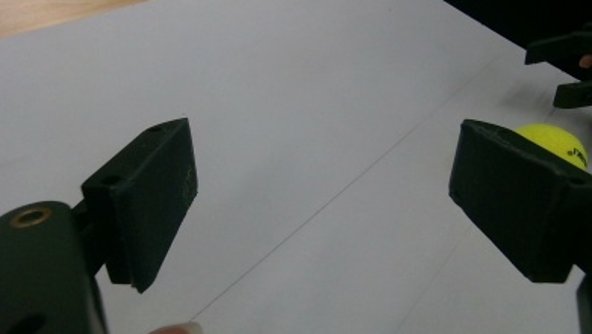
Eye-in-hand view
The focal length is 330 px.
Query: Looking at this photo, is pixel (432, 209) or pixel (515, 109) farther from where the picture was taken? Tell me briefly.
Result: In this photo, of pixel (432, 209) and pixel (515, 109), the more distant one is pixel (515, 109).
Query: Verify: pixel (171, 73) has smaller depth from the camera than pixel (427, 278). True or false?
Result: false
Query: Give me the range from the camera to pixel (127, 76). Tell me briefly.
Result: From the lens, pixel (127, 76) is about 29.3 centimetres away.
